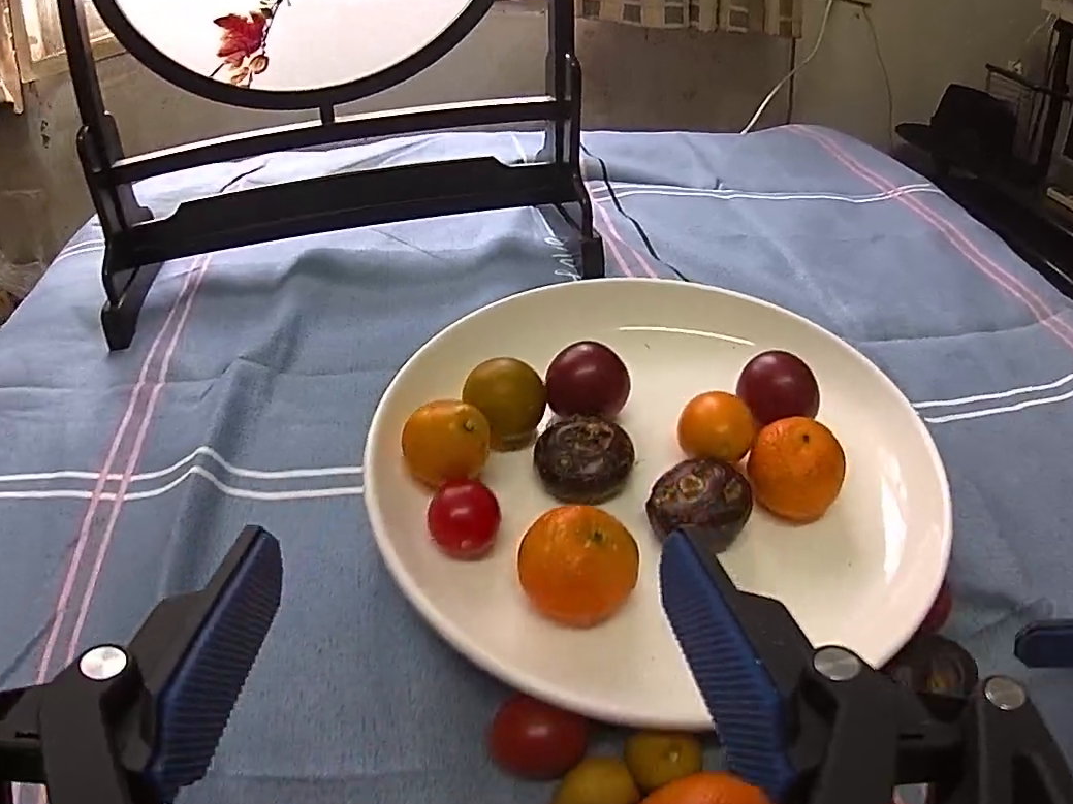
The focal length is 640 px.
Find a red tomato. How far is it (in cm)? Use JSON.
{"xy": [464, 515], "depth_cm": 23.5}
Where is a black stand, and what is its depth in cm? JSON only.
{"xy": [314, 7], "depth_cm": 36.0}
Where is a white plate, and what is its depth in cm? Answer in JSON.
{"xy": [872, 585], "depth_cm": 20.7}
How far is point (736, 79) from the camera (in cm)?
106.0
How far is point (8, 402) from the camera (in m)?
0.33
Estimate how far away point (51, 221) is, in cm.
104.0
